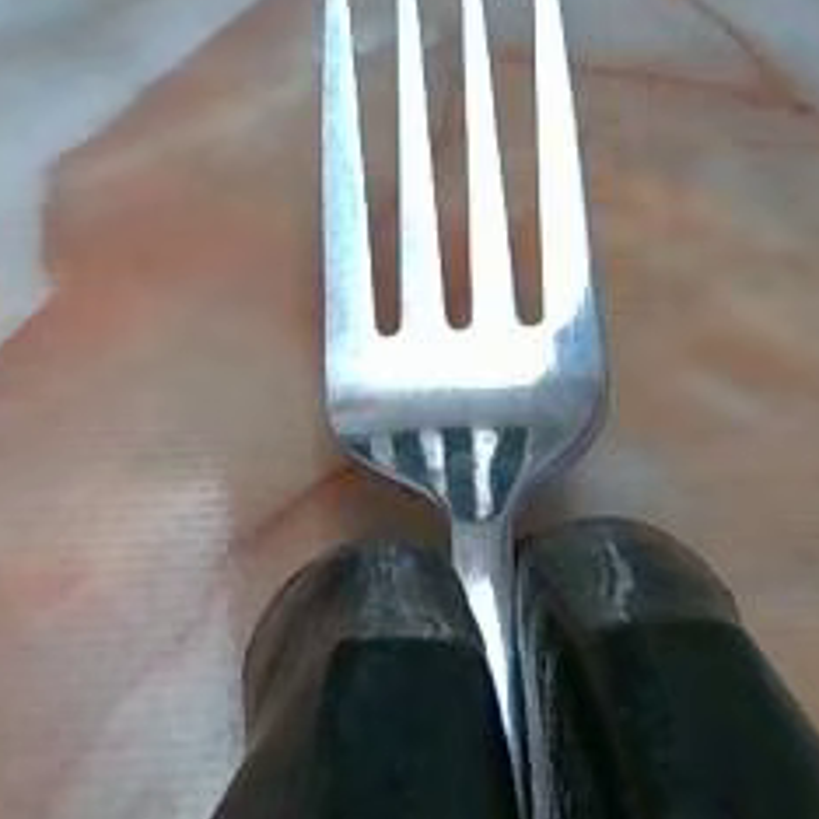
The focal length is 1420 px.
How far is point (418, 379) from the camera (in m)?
0.129
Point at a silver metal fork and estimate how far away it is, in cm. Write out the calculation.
Location: (474, 411)
Edges: (326, 358), (602, 353)
Span in pixels = √((602 − 326)² + (358 − 353)²) = 276 px
Physical span ≈ 2.5 cm
Distance = focal length × physical span / span in pixels = 1420 × 2.5 / 276 = 12.9 cm
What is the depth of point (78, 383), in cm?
13.7
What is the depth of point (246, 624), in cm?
12.1
